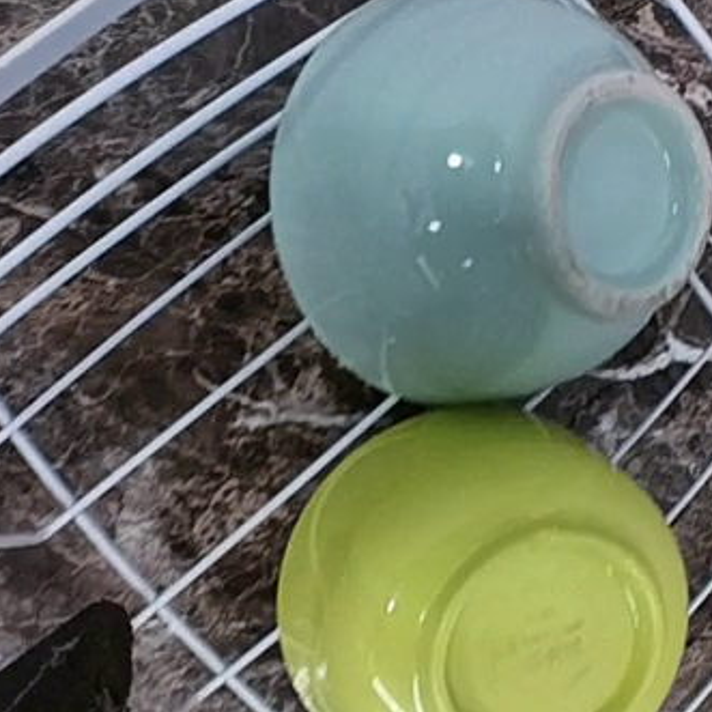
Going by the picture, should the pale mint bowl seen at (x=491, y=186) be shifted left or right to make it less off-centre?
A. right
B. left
B
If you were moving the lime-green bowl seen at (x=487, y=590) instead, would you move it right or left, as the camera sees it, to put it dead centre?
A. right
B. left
B
